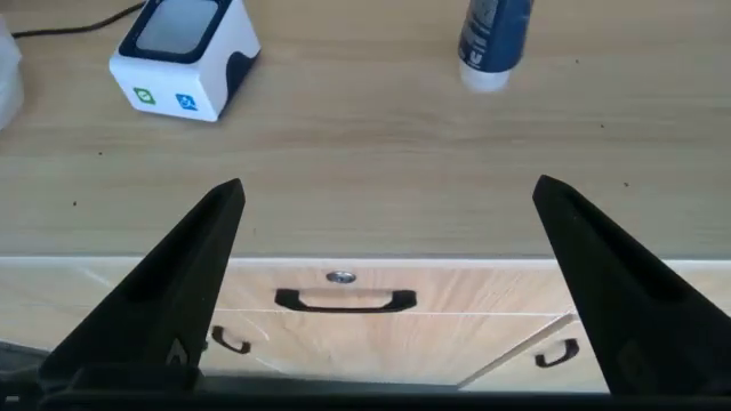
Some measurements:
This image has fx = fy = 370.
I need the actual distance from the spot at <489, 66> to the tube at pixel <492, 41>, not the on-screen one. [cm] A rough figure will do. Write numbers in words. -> three centimetres
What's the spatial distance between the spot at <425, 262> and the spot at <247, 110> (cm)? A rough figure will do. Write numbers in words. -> twenty-three centimetres
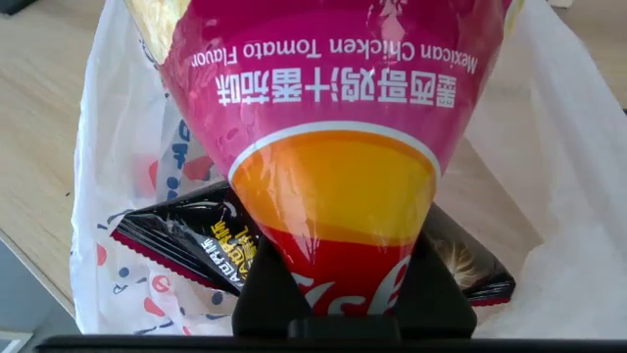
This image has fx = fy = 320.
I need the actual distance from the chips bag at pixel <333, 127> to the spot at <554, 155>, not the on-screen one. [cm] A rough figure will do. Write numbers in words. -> twenty-three centimetres
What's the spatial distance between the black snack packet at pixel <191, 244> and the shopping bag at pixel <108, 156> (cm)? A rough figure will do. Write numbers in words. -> ten centimetres
